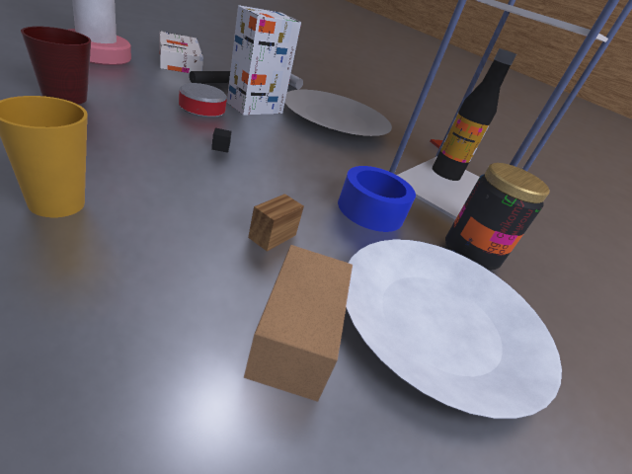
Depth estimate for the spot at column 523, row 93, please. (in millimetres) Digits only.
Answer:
1917
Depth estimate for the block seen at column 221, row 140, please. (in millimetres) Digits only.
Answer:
602
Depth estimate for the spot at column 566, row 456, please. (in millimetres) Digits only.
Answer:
329
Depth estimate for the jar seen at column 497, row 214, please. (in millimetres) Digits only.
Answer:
477
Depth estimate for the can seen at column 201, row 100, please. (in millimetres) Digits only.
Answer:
679
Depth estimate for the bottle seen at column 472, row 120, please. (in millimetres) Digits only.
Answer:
680
